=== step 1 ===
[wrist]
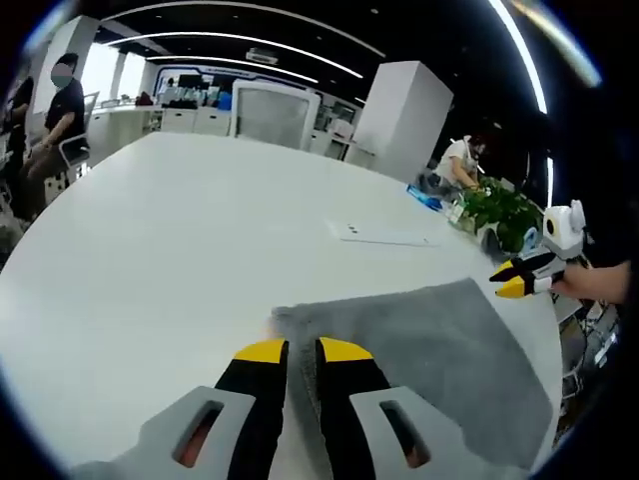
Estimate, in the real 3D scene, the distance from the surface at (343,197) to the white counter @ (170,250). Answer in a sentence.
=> It's about 36.2 centimeters.
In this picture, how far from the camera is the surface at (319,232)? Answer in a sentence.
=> The depth is 28.4 centimeters.
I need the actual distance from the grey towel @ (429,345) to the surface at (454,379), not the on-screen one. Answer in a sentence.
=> I'd say 4.8 centimeters.
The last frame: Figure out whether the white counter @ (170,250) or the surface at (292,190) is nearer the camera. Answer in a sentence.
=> The white counter @ (170,250) is the nearer one.
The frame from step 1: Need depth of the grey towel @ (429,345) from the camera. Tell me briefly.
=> Close to 16.7 centimeters.
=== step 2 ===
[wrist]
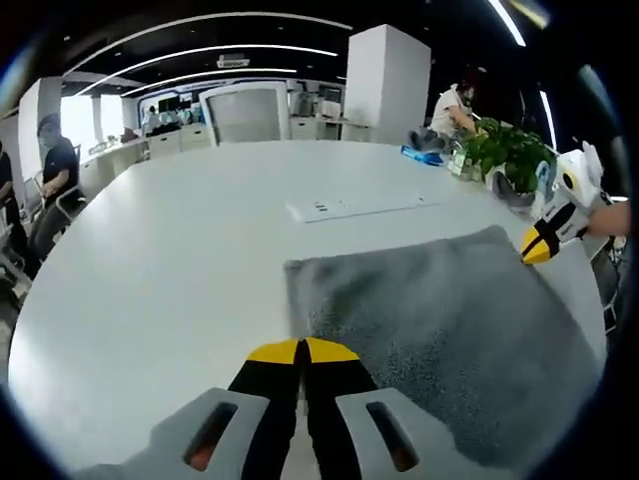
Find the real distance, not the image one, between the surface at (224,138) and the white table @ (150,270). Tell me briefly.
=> 100.7 centimeters
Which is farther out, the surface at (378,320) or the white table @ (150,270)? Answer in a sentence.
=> It's the white table @ (150,270).
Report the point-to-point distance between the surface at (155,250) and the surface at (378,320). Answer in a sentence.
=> My estimate is 23.0 centimeters.
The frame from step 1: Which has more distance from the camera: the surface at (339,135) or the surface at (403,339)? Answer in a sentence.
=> The surface at (339,135) is the more distant one.
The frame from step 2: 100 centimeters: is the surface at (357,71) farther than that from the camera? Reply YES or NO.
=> YES
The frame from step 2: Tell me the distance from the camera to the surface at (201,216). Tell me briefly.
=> Roughly 25.0 centimeters from the viewpoint.
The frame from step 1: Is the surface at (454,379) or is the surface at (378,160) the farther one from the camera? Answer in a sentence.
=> The surface at (378,160) is the farther one.
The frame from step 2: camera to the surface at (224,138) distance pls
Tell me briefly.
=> About 94.3 centimeters.
